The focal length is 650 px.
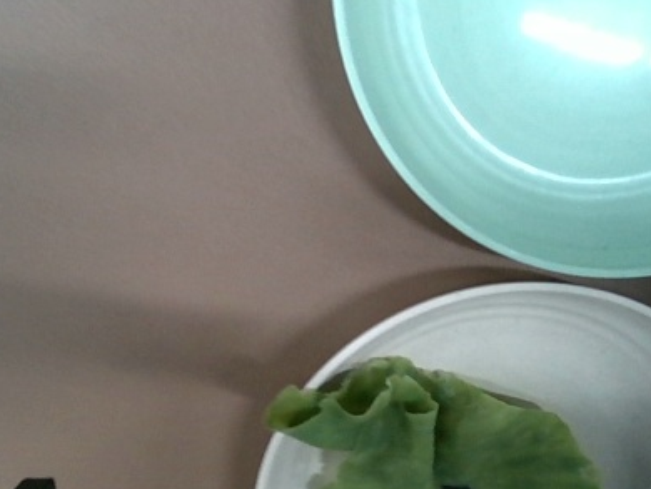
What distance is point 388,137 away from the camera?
21.0 cm

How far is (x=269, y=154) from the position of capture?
0.24 metres

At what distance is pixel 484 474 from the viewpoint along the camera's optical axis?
0.25m

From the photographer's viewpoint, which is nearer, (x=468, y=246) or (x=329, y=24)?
(x=329, y=24)

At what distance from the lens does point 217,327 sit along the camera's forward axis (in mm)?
252

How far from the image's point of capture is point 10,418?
0.843 feet

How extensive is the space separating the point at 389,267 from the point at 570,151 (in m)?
0.08

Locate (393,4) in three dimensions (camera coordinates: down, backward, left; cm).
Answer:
(-7.7, -21.3, -2.1)

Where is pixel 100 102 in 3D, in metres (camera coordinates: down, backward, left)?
(-0.051, -0.229, 0.080)

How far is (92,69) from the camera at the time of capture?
226 mm

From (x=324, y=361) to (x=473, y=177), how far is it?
0.09 metres

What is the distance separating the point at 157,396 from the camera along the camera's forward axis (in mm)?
258

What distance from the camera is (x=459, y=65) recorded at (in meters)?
0.22

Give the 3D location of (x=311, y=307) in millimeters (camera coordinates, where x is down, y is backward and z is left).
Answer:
(25, -252, 6)

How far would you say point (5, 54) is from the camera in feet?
0.73

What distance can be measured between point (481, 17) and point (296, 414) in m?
0.15

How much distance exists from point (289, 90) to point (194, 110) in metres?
0.04

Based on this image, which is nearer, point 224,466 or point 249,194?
point 249,194

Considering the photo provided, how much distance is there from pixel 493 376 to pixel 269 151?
0.12 metres

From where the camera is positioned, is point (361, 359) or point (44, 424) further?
point (44, 424)

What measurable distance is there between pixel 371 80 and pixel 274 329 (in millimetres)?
102
